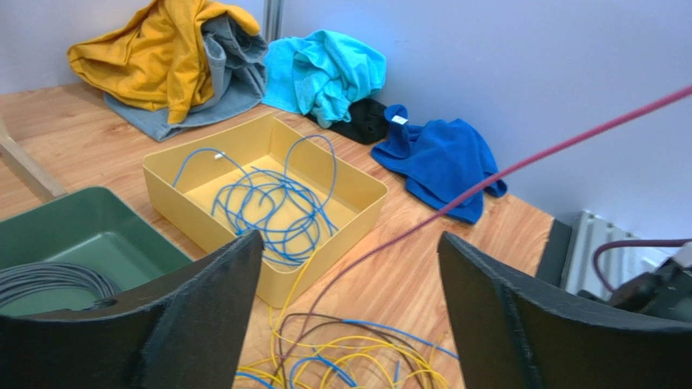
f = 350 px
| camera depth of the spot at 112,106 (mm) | 505 |
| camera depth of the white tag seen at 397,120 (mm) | 569 |
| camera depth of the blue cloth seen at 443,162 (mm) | 518 |
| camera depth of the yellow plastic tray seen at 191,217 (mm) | 337 |
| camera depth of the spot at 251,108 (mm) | 599 |
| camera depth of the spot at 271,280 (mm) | 300 |
